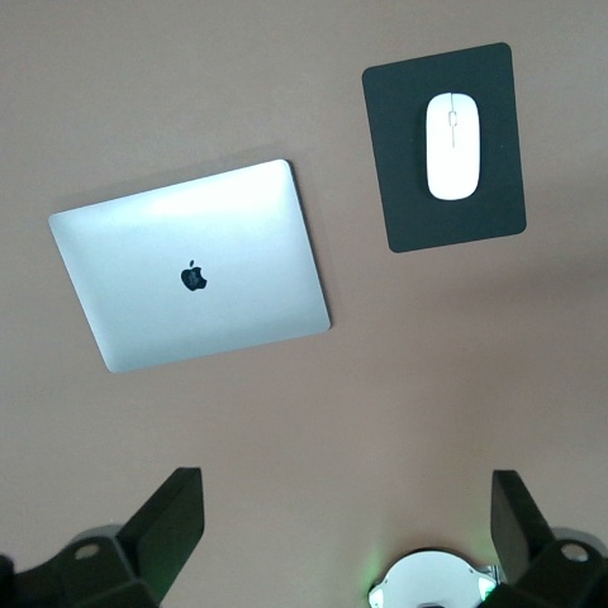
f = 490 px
Which one would be too big for the other's tight-fitting case, the silver laptop or the mouse? Answer in JSON. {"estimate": "the silver laptop"}
If a report wrongly lists one of the silver laptop or the mouse as the larger, which one does it list? Answer in JSON. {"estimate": "the mouse"}
Does dragging the mouse leftward take it away from the middle of the image? Answer in JSON. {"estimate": "no"}
In a left-right mirrored copy of this photo, which side shows the mouse, right or left? Answer in JSON. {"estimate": "left"}
Should the operator aim the camera further right or left to frame the silver laptop in the middle? Answer in JSON. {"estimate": "left"}
